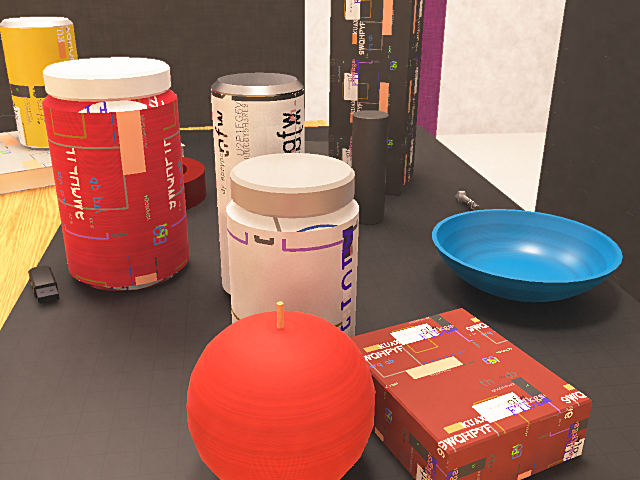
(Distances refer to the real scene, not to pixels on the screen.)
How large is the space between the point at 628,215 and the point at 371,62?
1.557 feet

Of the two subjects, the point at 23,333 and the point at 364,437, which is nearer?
the point at 364,437

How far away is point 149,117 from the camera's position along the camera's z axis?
0.383m

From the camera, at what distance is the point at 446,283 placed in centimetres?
43.4

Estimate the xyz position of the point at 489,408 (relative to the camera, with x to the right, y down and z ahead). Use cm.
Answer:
(6.9, 6.9, 26.6)

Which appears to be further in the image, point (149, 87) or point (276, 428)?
point (149, 87)

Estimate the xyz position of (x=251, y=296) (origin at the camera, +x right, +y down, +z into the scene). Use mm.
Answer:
(-34, 28, 323)

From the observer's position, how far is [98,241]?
0.401m

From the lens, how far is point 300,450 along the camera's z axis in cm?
22.6

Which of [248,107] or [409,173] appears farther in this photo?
[409,173]

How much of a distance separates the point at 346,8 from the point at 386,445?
38.3 cm

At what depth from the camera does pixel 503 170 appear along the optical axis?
3.187 meters

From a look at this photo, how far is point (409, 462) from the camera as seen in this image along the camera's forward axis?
0.271m

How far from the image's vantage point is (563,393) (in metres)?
0.276

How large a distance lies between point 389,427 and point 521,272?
7.87 inches

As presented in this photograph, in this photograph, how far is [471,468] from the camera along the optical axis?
0.251 m

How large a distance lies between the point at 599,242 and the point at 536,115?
3.656 metres
